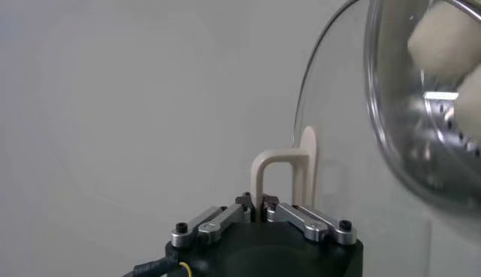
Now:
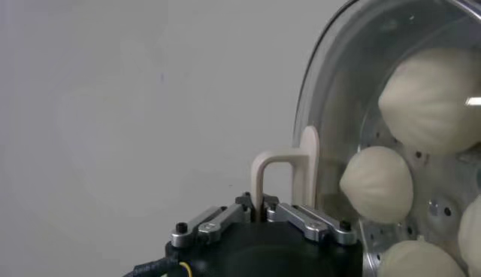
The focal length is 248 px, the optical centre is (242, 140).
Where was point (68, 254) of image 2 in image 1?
[142, 181]
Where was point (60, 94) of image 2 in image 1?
[132, 37]
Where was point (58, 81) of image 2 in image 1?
[130, 25]
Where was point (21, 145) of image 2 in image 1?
[103, 86]
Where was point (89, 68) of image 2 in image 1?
[155, 10]
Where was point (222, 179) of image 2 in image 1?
[278, 106]
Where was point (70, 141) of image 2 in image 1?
[141, 79]
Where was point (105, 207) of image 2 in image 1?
[172, 138]
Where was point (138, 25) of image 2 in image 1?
out of view
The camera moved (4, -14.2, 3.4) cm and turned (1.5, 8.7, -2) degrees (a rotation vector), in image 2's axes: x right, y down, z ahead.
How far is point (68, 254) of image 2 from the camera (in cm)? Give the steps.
In image 1: (142, 181)
Lens distortion: small
With the camera's turn undone = (142, 181) rotated by (-1.5, -8.7, 2) degrees = (93, 187)
Parallax in y = 187 - 254 = -67 px
Pixels from centre = 187 - 140 = 47 px
Depth = (focal length * move down - pixels from centre * move ahead) / parallax = (248 * (-14.2) - 47 * 3.4) / (-67) = (-3521.6 - 159.8) / (-67) = -3681.4 / (-67) = 54.9 cm
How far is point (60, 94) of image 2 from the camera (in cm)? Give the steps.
In image 1: (132, 37)
Lens distortion: small
With the camera's turn undone = (132, 37) rotated by (-1.5, -8.7, 2) degrees = (89, 32)
Parallax in y = 32 - 94 = -62 px
Pixels from centre = 32 - 140 = -108 px
Depth = (focal length * move down - pixels from centre * move ahead) / parallax = (248 * (-14.2) - (-108) * 3.4) / (-62) = (-3521.6 - (-367.2)) / (-62) = -3154.4 / (-62) = 50.9 cm
